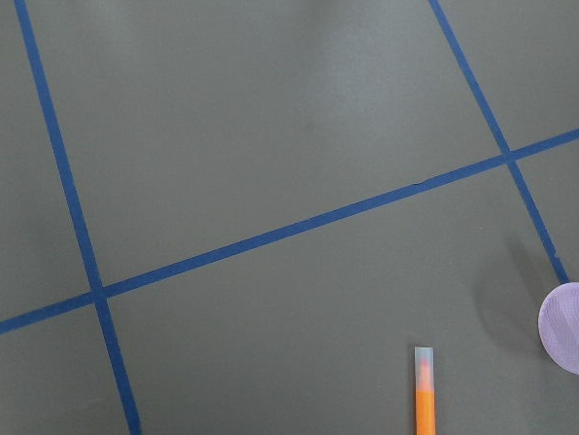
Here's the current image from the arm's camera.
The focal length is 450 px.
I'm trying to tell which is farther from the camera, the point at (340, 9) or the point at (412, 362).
The point at (340, 9).
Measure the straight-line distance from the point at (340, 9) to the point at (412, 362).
~35.1 cm.
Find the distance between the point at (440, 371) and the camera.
~39.6 cm.
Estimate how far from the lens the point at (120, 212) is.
~40.2 cm.
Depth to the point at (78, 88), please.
~42.2 cm.
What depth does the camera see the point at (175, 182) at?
~41.1 cm.
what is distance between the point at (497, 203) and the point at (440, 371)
~16.7 cm.
